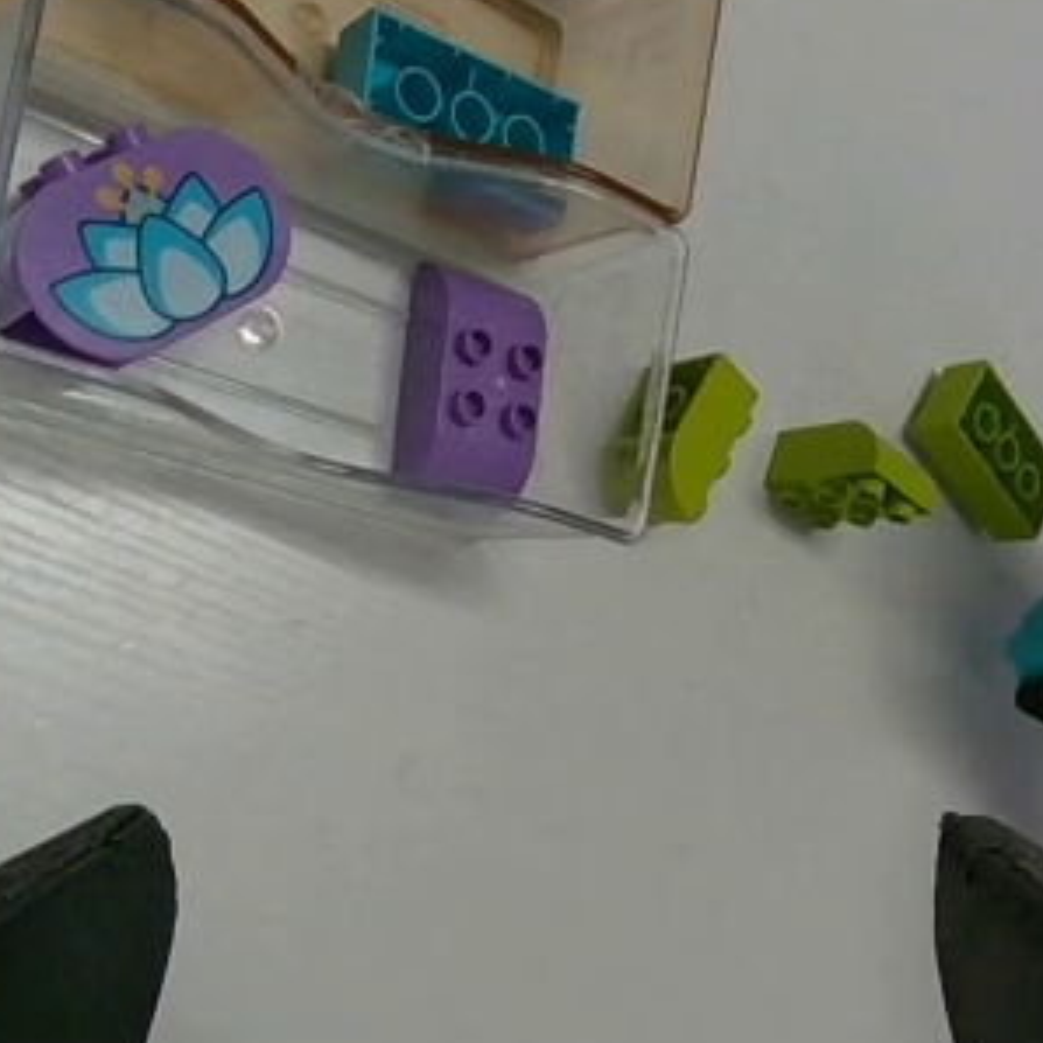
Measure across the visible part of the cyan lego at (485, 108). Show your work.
Physical size ≈ 6.7 cm
Endpoints: (342, 42), (571, 148)
Size in the image = √((571 - 342)² + (148 - 42)²) = 252 px
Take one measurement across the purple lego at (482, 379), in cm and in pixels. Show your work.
Physical size ≈ 3.7 cm
Endpoints: (402, 370), (541, 387)
Size in the image = √((541 - 402)² + (387 - 370)²) = 140 px
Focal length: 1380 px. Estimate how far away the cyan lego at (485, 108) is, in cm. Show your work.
Depth = focal length × physical size / size in the image = 1380 × 6.7 / 252 = 36.7 cm
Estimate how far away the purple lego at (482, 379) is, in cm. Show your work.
Depth = focal length × physical size / size in the image = 1380 × 3.7 / 140 = 36.5 cm
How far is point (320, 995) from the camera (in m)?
0.358
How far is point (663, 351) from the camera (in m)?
0.340
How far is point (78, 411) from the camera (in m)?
0.315
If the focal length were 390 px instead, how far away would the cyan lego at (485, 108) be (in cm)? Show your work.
Depth = focal length × physical size / size in the image = 390 × 6.7 / 252 = 10.4 cm
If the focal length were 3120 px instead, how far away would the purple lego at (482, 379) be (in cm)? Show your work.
Depth = focal length × physical size / size in the image = 3120 × 3.7 / 140 = 82.5 cm
